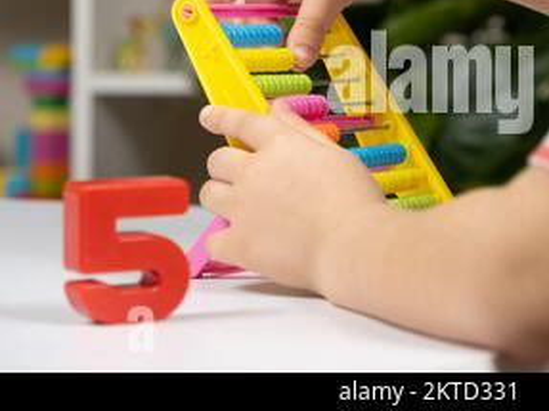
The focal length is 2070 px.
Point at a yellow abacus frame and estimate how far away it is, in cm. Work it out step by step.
Position in the image: (337, 65)
Edges: (175, 23), (450, 192)
Apparent span = √((450 - 175)² + (192 - 23)²) = 323 px
Actual span ≈ 17.0 cm
Distance from the camera = focal length · actual span / apparent span = 2070 · 17.0 / 323 = 108.9 cm
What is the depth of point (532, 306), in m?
0.882
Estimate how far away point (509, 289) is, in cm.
88.4
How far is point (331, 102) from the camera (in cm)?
114.7
